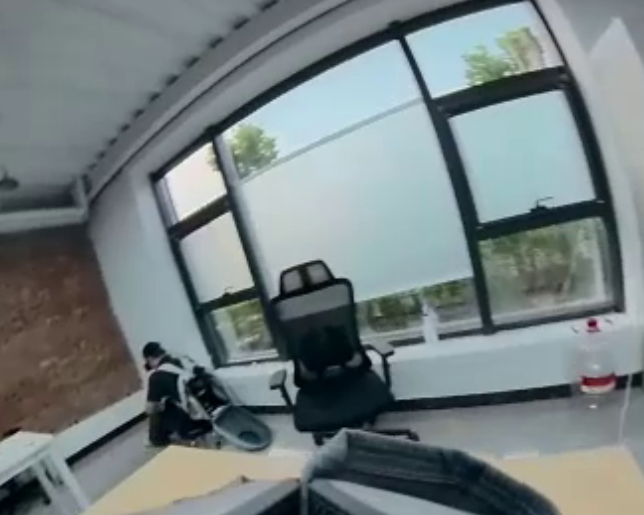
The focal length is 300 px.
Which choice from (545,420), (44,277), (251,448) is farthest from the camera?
(44,277)

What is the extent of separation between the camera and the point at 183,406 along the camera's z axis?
177.4cm

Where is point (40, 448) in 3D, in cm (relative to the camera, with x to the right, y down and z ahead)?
(-127.8, 76.9, 83.7)

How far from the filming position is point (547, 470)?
0.293m

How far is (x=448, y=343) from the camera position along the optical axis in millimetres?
1853

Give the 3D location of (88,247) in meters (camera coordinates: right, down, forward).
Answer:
(-2.735, -0.250, 3.047)

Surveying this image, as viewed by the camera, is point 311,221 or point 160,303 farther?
point 160,303

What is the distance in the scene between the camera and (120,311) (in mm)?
3040

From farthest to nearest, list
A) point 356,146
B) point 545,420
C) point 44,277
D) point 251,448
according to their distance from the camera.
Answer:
point 44,277, point 356,146, point 251,448, point 545,420

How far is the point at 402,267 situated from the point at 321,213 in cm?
71.8

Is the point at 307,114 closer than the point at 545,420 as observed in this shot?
No

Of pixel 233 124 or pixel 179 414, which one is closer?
pixel 179 414

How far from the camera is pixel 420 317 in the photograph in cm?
206.6

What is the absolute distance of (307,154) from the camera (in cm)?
229.6

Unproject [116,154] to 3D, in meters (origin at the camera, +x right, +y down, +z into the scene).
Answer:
(-1.915, -1.074, 2.554)

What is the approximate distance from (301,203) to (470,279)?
1335mm

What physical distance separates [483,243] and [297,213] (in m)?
1.353

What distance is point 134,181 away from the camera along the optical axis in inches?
106.33

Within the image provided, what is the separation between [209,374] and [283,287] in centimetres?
94.2

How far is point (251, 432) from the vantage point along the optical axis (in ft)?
6.130

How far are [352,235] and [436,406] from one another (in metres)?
1.321

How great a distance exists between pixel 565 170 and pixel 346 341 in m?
1.705

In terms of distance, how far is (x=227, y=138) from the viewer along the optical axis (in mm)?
2572
